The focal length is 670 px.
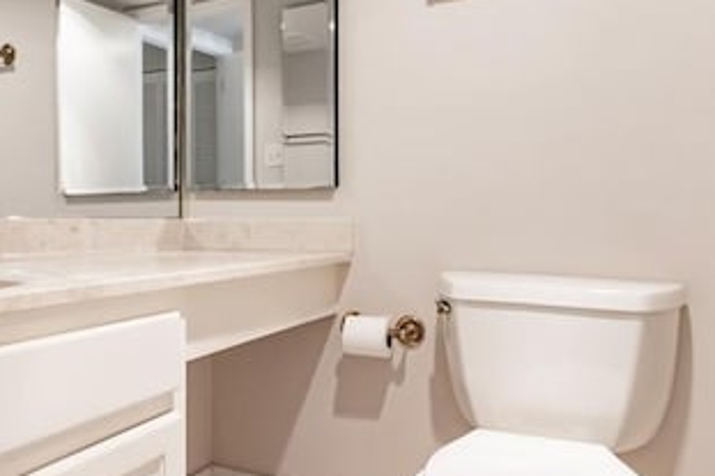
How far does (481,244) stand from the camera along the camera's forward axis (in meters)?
1.63

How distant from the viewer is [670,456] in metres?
1.53

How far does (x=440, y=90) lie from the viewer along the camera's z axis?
166cm

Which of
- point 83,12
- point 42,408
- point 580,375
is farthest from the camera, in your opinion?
point 83,12

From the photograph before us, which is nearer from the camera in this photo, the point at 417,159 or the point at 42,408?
the point at 42,408

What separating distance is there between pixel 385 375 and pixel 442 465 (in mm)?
573

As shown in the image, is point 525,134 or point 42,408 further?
point 525,134

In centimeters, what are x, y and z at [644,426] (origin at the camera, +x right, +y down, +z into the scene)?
(54, 36, 140)

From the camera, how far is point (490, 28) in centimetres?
162

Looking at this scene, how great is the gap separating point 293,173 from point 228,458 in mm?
860

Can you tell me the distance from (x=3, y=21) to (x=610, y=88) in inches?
53.4

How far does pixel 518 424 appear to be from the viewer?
142 cm

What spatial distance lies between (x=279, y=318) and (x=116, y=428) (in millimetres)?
600

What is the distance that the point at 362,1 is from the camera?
1737mm

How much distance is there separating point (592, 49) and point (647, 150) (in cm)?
25

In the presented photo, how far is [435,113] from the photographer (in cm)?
167

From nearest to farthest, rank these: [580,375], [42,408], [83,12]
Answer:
[42,408] → [580,375] → [83,12]

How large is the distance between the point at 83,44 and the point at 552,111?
1.18m

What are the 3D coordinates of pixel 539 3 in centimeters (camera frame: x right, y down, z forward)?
(40, -53, 158)

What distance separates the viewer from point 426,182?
1680 millimetres

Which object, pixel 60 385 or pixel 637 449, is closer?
pixel 60 385

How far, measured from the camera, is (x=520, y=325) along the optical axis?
1417 mm

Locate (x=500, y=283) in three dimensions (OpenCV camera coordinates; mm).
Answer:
(282, 93, 1442)
